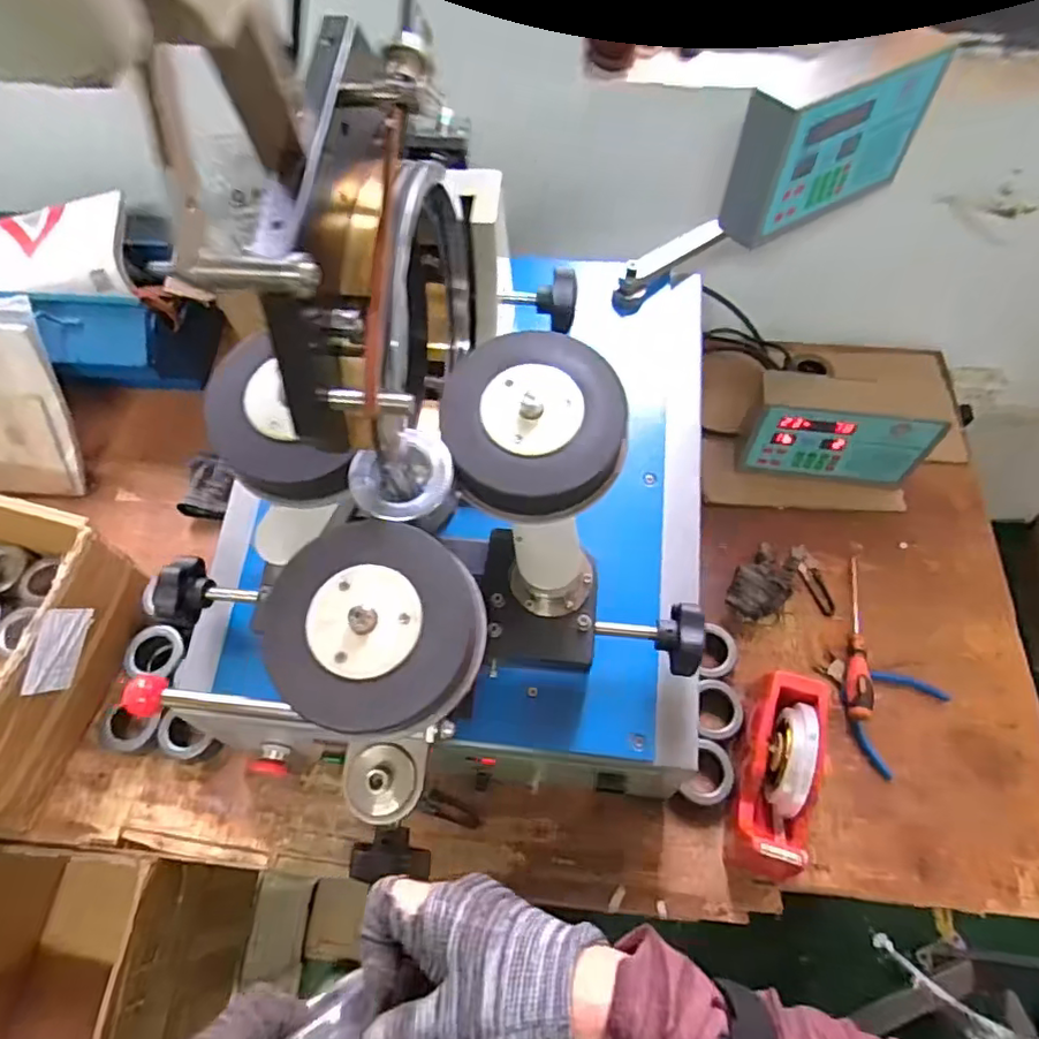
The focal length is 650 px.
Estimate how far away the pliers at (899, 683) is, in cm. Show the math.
Edge pixels: (820, 670), (950, 700)
Physical span across the view ≈ 15.8 cm
Span in pixels = √((950 − 820)² + (700 − 670)²) = 133 px
Distance from the camera = focal length × physical span / span in pixels = 650 × 15.8 / 133 = 77.2 cm
